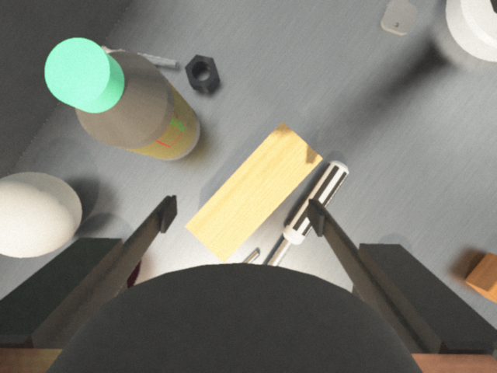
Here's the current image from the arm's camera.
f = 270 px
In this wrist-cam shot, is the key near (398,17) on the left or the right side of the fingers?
For the key near (398,17), it's right.
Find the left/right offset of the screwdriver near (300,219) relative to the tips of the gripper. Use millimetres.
Maybe 46 millimetres to the right.
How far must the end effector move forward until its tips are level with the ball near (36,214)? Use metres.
0.035 metres forward.
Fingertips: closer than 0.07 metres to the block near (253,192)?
yes
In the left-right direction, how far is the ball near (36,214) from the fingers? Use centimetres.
Looks like 14.6 centimetres to the left.
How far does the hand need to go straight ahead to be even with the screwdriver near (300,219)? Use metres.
0.060 metres forward.
